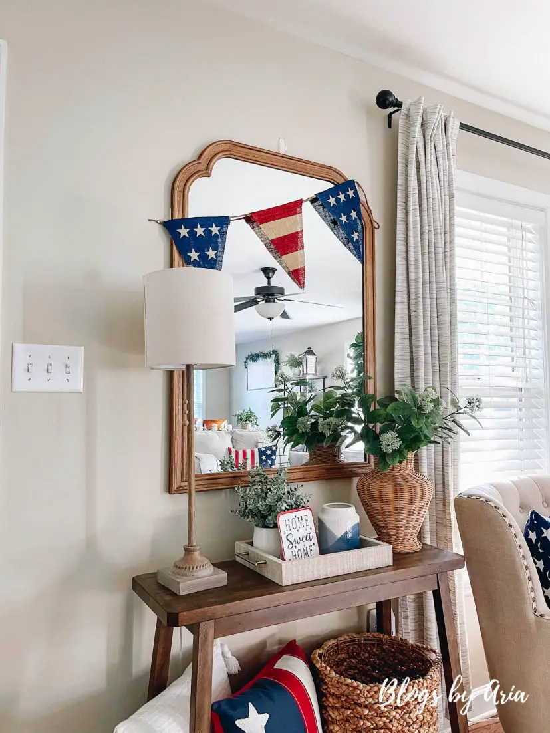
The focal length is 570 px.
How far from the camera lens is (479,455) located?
255 cm

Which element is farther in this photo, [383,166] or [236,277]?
[383,166]

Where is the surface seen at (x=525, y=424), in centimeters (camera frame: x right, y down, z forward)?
(119, 27, 272)

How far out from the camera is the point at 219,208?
179 centimetres

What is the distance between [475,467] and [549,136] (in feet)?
5.55

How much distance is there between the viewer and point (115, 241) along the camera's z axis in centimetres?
164

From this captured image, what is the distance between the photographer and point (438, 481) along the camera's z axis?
6.90ft

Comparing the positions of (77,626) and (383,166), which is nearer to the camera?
(77,626)

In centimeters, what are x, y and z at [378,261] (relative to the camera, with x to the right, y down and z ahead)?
(39, -40, 218)

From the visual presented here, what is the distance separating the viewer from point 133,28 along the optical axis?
1719mm

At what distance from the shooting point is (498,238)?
2709mm

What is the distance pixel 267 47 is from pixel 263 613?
1.79 meters

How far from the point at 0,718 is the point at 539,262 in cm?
280

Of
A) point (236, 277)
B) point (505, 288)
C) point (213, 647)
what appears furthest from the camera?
point (505, 288)

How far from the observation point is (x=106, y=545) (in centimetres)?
158

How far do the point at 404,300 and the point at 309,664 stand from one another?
1.27m

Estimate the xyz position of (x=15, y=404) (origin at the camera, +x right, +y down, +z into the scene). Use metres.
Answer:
(-0.67, 0.10, 1.49)

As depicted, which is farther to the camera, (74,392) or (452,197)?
(452,197)

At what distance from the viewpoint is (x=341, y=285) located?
2039mm

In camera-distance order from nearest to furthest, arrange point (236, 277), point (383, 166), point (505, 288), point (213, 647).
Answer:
point (213, 647)
point (236, 277)
point (383, 166)
point (505, 288)

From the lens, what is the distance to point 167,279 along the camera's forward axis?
4.62 ft

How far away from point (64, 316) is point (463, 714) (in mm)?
1645

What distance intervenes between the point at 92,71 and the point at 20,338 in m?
0.80
